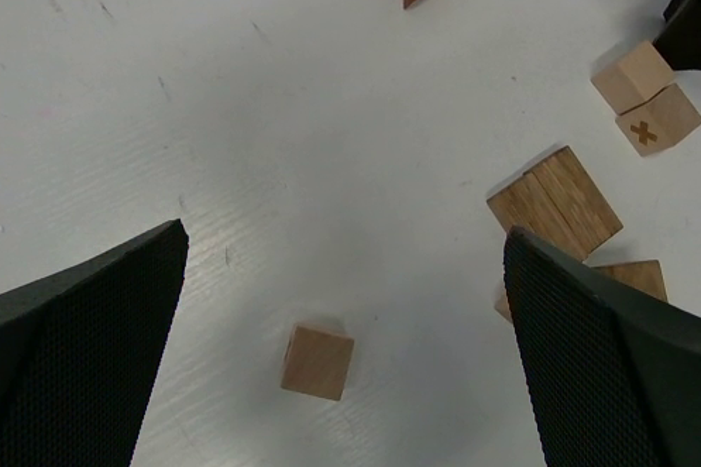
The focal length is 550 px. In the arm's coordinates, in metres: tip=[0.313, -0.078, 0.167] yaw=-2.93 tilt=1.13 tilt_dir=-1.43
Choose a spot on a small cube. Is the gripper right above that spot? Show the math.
Small cube: pixel (319, 354)
Going straight down, the gripper lands at: (308, 269)
Error right in the picture ≈ 0.005 m
Error up in the picture ≈ -0.043 m
Picture right, in the arm's axes = (cos(yaw), sin(yaw)) = (cos(-2.93), sin(-2.93)) = (-0.978, -0.210)
Picture up, in the arm's axes = (-sin(yaw), cos(yaw)) = (0.210, -0.978)
Move = error right × picture right + error up × picture up = 0.005 × (-0.978, -0.210) + (-0.043) × (0.210, -0.978) = (-0.014, 0.041) m
Goal = tip + move = (0.313, -0.078) + (-0.014, 0.041) = (0.299, -0.037) m
Length of the move = √((-0.014)² + 0.041²) = 0.043 m
Lined up (within 0.02 m)? 0.043 ≥ 0.02, so no
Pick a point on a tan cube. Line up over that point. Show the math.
Tan cube: pixel (655, 126)
Going straight down, the gripper lands at: (308, 269)
Error right in the picture ≈ 0.203 m
Error up in the picture ≈ 0.087 m
Picture right, in the arm's axes = (cos(yaw), sin(yaw)) = (cos(-2.93), sin(-2.93)) = (-0.978, -0.210)
Picture up, in the arm's axes = (-sin(yaw), cos(yaw)) = (0.210, -0.978)
Move = error right × picture right + error up × picture up = 0.203 × (-0.978, -0.210) + 0.087 × (0.210, -0.978) = (-0.180, -0.128) m
Goal = tip + move = (0.313, -0.078) + (-0.180, -0.128) = (0.133, -0.206) m
Length of the move = √((-0.180)² + (-0.128)²) = 0.221 m
Lined up to begin with (within 0.02 m)? 0.221 ≥ 0.02, so no
